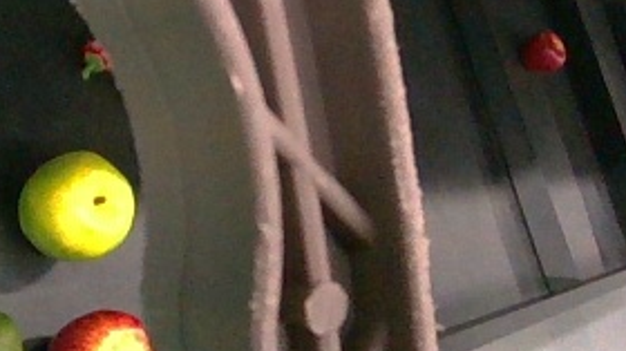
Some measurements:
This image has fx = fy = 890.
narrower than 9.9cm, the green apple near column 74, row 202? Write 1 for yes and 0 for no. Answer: 1
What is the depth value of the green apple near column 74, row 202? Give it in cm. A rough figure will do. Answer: ~62cm
